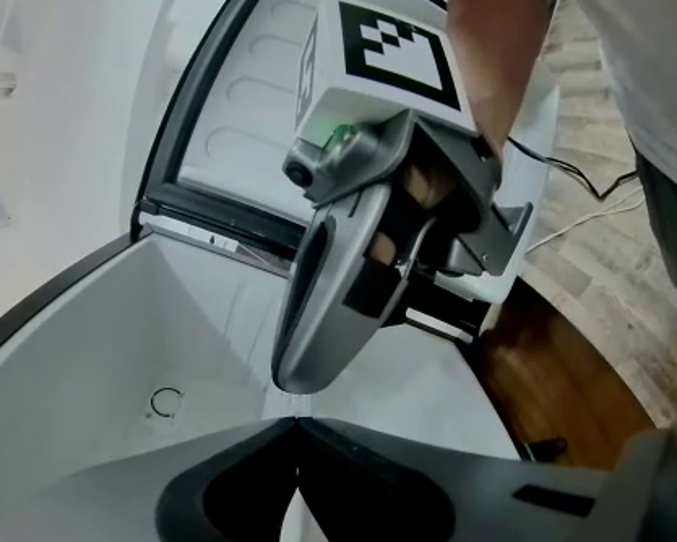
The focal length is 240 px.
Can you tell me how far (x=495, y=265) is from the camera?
156mm

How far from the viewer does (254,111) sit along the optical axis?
0.781 ft

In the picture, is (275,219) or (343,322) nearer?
(343,322)

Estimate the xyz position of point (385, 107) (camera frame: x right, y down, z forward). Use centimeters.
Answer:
(2.4, -7.7, 10.8)

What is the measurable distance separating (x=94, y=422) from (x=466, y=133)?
1.234 feet

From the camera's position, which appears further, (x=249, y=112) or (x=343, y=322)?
(x=249, y=112)

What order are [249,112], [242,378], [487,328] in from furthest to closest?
[487,328] → [242,378] → [249,112]

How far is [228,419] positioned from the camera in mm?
294

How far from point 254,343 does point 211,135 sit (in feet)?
0.839

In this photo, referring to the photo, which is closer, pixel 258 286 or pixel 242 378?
pixel 258 286

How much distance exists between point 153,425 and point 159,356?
10.2 cm

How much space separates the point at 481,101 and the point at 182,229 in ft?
0.932

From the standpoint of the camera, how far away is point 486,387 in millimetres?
345

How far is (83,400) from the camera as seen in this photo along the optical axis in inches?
5.00

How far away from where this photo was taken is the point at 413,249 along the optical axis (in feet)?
0.422

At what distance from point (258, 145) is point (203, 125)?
65 millimetres

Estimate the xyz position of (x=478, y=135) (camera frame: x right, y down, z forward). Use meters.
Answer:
(0.075, -0.072, 0.119)

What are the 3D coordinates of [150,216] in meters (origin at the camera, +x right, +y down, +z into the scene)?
(-0.205, -0.067, 0.223)

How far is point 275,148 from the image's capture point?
249mm

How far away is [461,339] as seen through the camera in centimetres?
38.4

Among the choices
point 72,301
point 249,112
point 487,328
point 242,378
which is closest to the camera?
point 72,301

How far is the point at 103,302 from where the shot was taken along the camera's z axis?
0.509ft

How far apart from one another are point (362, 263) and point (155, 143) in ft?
0.836
